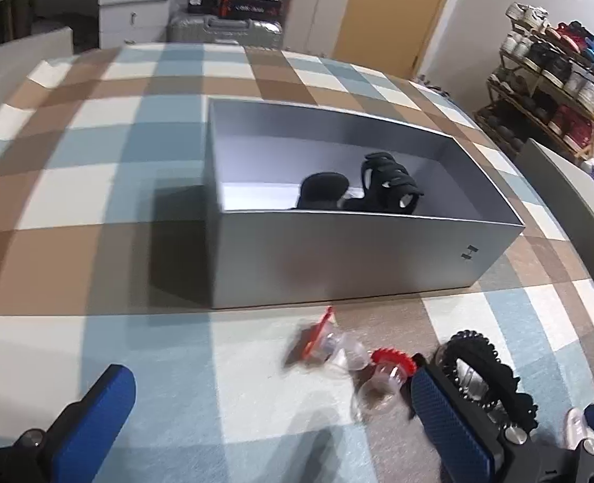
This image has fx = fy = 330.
<question>Less than 30 cm from the camera: is that where the spot at pixel x=170, y=196 is? (Y/N)</question>
<answer>Y</answer>
<question>Less than 80 cm from the camera: is that where the spot at pixel x=489, y=156 is? (Y/N)</question>
<answer>Y</answer>
<question>Less than 6 cm from the camera: is that where the spot at pixel x=218, y=219 is? (Y/N)</question>
<answer>N</answer>
<question>Less than 7 cm from the camera: is that where the spot at pixel x=208, y=234 is? (Y/N)</question>
<answer>N</answer>
